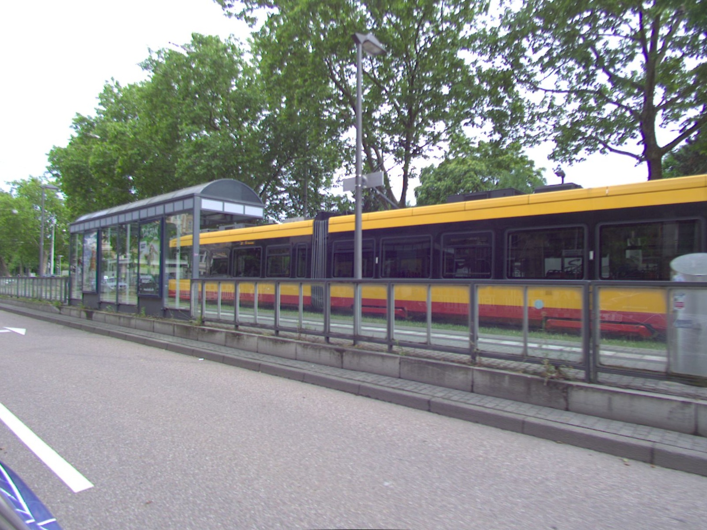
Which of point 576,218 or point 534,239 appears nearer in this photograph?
point 576,218

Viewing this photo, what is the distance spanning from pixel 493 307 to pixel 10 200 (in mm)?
82449

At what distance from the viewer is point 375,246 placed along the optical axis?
16.4 metres

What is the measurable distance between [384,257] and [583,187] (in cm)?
567

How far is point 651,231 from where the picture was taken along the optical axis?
9.36m

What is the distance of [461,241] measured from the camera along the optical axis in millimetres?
11547

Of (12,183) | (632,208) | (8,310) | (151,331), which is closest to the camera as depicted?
(632,208)

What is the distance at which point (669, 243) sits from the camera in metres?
8.55

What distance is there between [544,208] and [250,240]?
11.5m

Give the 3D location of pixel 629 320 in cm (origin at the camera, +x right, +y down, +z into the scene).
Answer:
(559, 109, 886)

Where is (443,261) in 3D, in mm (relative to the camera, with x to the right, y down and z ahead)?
(2421, -99, 11818)

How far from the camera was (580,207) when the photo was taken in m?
9.59

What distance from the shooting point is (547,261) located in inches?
494

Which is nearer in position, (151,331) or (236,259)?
(151,331)

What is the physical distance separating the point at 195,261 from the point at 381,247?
5.68 metres

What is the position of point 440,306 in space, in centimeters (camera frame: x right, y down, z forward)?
(235, 109, 1184)

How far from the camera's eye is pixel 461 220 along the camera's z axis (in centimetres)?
1151

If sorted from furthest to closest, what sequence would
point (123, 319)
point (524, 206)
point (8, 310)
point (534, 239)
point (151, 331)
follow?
point (8, 310), point (534, 239), point (123, 319), point (524, 206), point (151, 331)

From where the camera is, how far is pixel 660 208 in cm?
858

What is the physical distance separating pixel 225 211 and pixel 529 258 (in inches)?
336

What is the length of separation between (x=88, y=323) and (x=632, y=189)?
1333 cm

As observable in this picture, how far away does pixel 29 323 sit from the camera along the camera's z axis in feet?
42.9
